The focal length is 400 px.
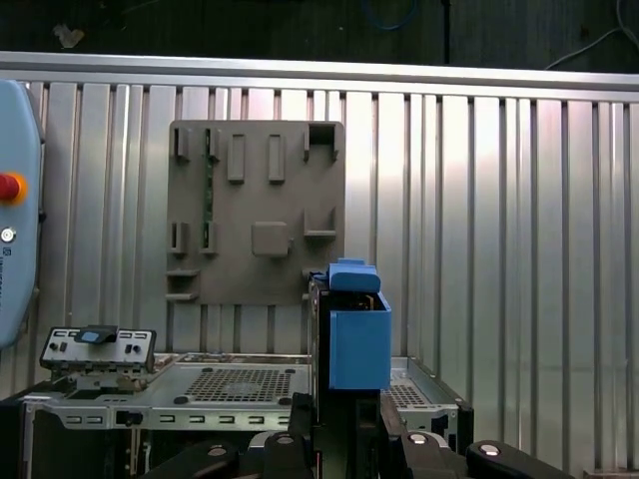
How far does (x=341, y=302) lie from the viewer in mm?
134

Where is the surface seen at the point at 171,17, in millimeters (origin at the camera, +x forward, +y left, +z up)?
(1307, 497, 760)

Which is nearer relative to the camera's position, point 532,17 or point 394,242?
point 394,242

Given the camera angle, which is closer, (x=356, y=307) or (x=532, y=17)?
(x=356, y=307)

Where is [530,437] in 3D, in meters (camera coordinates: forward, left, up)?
(0.472, -0.255, -0.233)

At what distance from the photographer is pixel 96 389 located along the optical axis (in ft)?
1.082

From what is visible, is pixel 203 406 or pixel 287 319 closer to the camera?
pixel 203 406

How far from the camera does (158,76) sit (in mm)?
473

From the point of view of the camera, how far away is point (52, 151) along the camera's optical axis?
46.5cm

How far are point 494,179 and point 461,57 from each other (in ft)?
3.463

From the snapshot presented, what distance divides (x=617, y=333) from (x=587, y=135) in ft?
0.816

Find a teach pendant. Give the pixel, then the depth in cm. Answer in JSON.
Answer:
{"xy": [9, 248], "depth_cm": 41.7}

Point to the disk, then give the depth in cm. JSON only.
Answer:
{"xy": [357, 338], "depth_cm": 12.4}

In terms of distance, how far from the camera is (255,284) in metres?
0.460

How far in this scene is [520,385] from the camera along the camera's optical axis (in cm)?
47.3

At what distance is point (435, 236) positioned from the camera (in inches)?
18.81

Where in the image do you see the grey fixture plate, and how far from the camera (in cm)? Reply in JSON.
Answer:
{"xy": [255, 209], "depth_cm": 46.2}

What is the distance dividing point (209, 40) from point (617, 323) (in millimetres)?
1354

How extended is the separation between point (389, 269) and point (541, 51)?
131.4cm

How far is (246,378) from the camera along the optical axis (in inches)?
14.38
